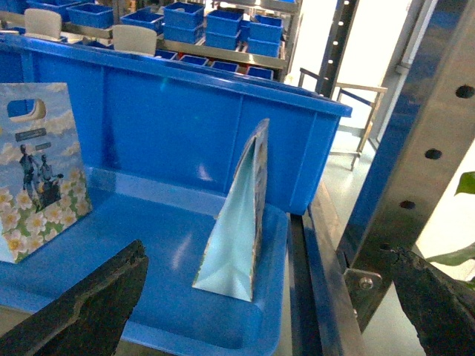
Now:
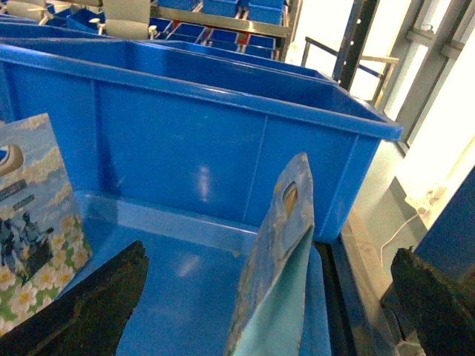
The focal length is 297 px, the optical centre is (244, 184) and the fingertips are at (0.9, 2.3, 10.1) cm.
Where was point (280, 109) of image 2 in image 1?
[252, 90]
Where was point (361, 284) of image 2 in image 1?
[321, 238]
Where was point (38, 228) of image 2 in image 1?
[51, 170]
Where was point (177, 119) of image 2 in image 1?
[169, 101]
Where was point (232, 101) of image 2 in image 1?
[213, 84]
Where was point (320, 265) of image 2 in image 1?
[286, 223]
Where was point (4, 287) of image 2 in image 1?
[23, 207]
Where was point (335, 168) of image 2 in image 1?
[299, 144]
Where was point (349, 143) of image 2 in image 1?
[310, 121]
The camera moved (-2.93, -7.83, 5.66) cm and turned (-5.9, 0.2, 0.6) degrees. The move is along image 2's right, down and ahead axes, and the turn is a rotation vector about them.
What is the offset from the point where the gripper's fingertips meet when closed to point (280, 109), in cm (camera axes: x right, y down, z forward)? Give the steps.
Same point in image 1: (252, 90)
Lens distortion: small
Corrected for the turn = (252, 90) rotated by (5.9, -0.2, -0.6) degrees = (250, 55)
Parallax in y = 55 - 109 = -54 px
Pixels from centre = 55 - 184 = -129 px
Depth = (focal length · move down - pixels from centre · move ahead) / parallax = (297 · (-7.83) - (-129) · 5.66) / (-54) = (-2325.51 - (-730.14)) / (-54) = -1595.37 / (-54) = 29.5 cm
Right of the camera = (x - centre x) · depth / focal length = (280 - 244) · 29.5 / 297 = 3.6 cm
Down from the camera = (y - centre y) · depth / focal length = (109 - 184) · 29.5 / 297 = -7.4 cm
Offset = (right, down, depth) - fingertips = (3.6, -7.4, 29.5) - (0.9, 2.3, 10.1) = (2.7, -9.7, 19.4) cm
Between the fingers? no
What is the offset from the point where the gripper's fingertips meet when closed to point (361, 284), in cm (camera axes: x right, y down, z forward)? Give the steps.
Same point in image 1: (321, 238)
Lens distortion: small
Corrected for the turn = (321, 238) rotated by (5.9, -0.2, -0.6) degrees = (319, 206)
Parallax in y = 206 - 284 = -78 px
Pixels from centre = 206 - 184 = 22 px
Depth = (focal length · move down - pixels from centre · move ahead) / parallax = (297 · (-7.83) - 22 · 5.66) / (-78) = (-2325.51 - 124.52) / (-78) = -2450.03 / (-78) = 31.4 cm
Right of the camera = (x - centre x) · depth / focal length = (361 - 244) · 31.4 / 297 = 12.4 cm
Down from the camera = (y - centre y) · depth / focal length = (284 - 184) · 31.4 / 297 = 10.6 cm
Offset = (right, down, depth) - fingertips = (12.4, 10.6, 31.4) - (0.9, 2.3, 10.1) = (11.5, 8.3, 21.3) cm
Between the fingers? no
